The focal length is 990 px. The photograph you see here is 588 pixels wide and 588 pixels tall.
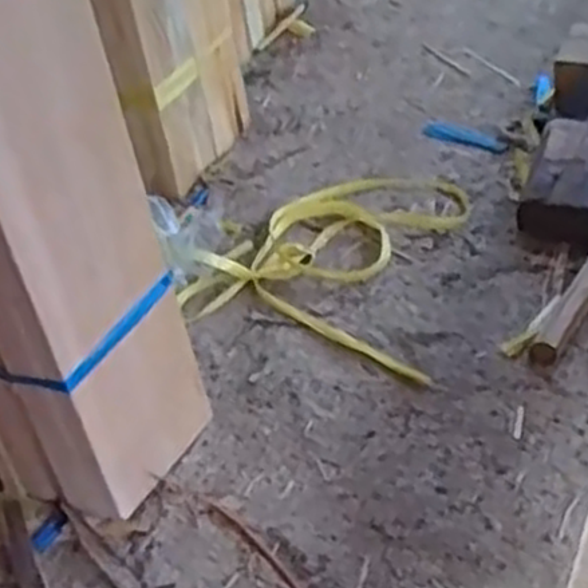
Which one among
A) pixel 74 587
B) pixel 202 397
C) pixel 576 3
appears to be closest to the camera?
pixel 74 587

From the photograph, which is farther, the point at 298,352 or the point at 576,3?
the point at 576,3

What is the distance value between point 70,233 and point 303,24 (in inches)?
46.07

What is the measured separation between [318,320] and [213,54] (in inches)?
21.26

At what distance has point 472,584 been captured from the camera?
95.9cm

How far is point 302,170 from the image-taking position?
158.6cm

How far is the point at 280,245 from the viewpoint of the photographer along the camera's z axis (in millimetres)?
1409

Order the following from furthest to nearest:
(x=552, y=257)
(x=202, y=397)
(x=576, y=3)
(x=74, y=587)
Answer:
(x=576, y=3) > (x=552, y=257) > (x=202, y=397) > (x=74, y=587)

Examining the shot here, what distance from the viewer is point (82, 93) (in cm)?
86.5

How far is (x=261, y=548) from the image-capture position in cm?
102.4

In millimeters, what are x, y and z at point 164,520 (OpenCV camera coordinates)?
(-139, 243, 1071)

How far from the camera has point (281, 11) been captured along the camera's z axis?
6.546 ft

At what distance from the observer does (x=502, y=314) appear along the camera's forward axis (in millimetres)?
1246

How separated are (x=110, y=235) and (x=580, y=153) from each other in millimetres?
716

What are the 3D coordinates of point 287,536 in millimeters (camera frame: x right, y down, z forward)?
(-6, 252, 1034)

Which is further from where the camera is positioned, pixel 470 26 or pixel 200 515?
pixel 470 26

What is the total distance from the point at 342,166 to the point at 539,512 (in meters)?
0.733

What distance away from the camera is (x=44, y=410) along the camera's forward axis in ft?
3.340

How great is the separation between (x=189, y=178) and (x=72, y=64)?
752mm

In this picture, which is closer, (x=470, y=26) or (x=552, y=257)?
(x=552, y=257)

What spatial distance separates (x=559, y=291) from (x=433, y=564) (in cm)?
44.0

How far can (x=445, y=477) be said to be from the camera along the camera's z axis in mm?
1066

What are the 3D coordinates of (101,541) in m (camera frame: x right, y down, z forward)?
(-0.207, 0.266, 1.073)
